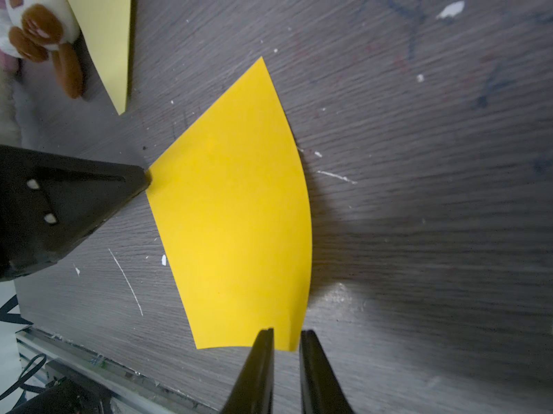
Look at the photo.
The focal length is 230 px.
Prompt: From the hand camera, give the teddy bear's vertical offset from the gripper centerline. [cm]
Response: 12.5 up

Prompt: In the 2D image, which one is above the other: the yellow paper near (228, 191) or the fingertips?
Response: the yellow paper near (228, 191)

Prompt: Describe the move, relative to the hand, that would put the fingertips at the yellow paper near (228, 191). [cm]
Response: 4.3 to the left, then 2.9 up, then 7.8 forward

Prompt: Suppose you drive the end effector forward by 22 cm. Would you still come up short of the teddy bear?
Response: nope

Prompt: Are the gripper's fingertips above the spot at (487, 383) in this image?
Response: yep

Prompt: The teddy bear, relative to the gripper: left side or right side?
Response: left

